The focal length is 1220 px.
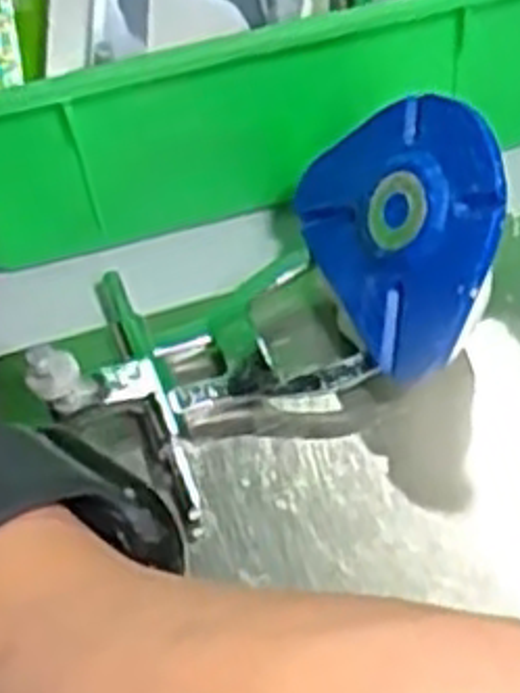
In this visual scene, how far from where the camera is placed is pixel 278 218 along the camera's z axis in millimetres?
323

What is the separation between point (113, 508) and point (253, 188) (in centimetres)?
14.2

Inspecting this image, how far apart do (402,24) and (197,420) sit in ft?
0.334

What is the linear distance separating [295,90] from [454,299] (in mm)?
69

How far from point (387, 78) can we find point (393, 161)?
1.28 inches

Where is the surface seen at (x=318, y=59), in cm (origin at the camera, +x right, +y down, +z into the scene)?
(1.4, -6.6, 28.2)

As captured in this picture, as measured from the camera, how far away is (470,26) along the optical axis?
0.284m

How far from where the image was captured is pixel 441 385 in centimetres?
28.3

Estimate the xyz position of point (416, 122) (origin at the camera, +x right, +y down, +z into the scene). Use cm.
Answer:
(3.4, -4.9, 26.8)

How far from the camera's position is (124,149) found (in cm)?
29.6

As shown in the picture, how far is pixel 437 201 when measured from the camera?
10.14 inches

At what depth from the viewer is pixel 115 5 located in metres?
0.330

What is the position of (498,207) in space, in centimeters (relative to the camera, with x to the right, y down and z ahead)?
(4.9, -2.9, 25.1)

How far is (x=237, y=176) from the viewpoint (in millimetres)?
311

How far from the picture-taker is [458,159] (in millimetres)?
257

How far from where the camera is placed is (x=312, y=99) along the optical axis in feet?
0.964
